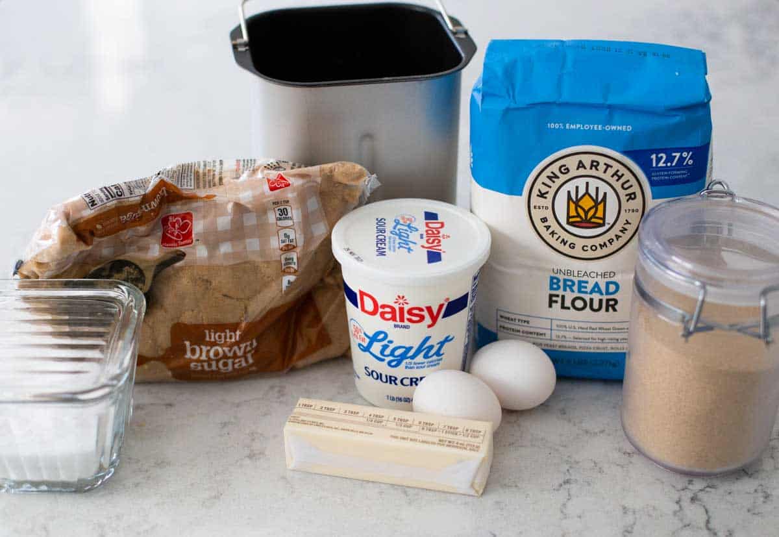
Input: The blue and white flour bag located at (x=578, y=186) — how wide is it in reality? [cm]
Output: approx. 13.9 centimetres
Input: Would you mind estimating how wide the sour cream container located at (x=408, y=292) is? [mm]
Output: approx. 81 millimetres
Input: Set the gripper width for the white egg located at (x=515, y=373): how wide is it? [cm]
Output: approx. 4.2 centimetres
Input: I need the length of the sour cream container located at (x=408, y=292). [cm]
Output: approx. 12.8 centimetres
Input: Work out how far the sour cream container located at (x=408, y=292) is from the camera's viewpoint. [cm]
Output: approx. 89.7 centimetres
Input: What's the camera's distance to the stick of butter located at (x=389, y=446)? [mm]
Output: approx. 870 millimetres
